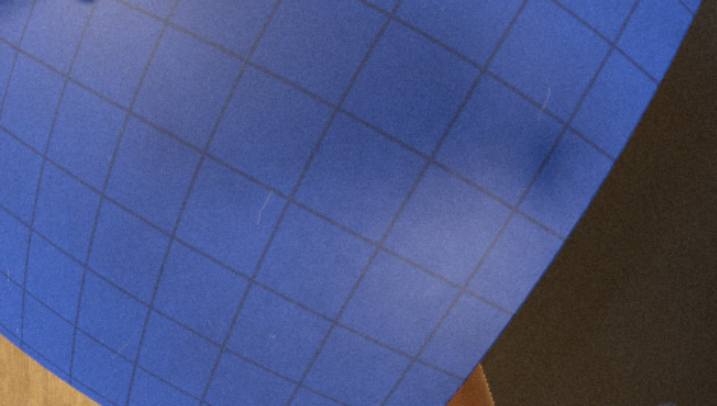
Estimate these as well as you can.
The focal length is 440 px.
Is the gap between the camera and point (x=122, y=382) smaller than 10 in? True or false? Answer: True
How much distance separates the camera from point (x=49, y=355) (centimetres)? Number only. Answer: 18.6
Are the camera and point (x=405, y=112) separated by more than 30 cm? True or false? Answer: False
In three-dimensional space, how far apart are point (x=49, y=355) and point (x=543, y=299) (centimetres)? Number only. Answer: 44.1
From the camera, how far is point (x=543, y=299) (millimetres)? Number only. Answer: 430
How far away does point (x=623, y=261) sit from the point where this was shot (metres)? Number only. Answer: 0.332
